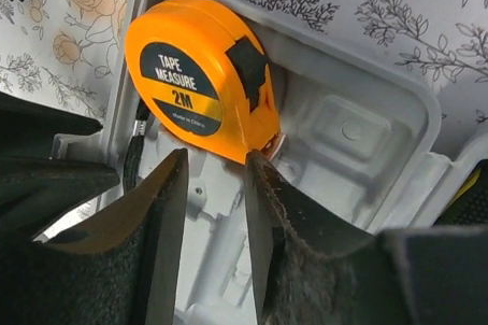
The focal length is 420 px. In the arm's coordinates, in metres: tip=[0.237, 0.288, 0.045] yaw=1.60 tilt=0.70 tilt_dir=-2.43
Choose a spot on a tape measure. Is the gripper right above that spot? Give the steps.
Tape measure: pixel (198, 62)
Where the gripper would land: (225, 149)
Gap right in the picture ≈ -0.004 m
Gap up in the picture ≈ 0.034 m
Picture right, in the arm's axes = (cos(yaw), sin(yaw)) = (cos(1.60), sin(1.60)) = (-0.029, 1.000)
Picture up, in the arm's axes = (-sin(yaw), cos(yaw)) = (-1.000, -0.029)
Move = gap right * picture right + gap up * picture up = -0.004 * (-0.029, 1.000) + 0.034 * (-1.000, -0.029) = (-0.034, -0.005) m
Target = tip + move = (0.237, 0.288) + (-0.034, -0.005) = (0.203, 0.283) m
Distance to move = sqrt((-0.034)^2 + (-0.005)^2) = 0.034 m
Lined up (within 0.02 m)? 0.034 >= 0.02, so no
